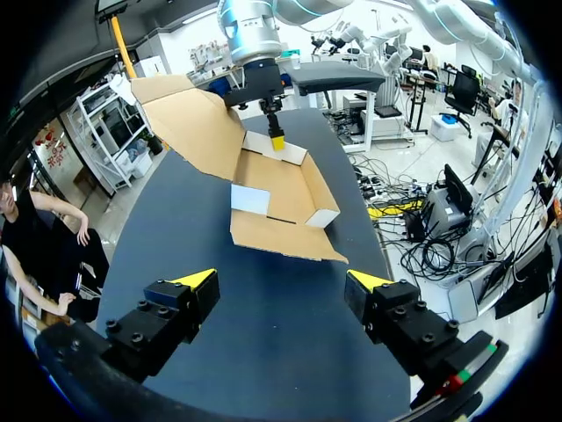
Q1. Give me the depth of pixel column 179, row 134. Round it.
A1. Approximately 6 inches

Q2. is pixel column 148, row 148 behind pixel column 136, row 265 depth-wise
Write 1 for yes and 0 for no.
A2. 1

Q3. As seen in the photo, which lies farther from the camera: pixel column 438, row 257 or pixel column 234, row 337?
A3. Pixel column 438, row 257

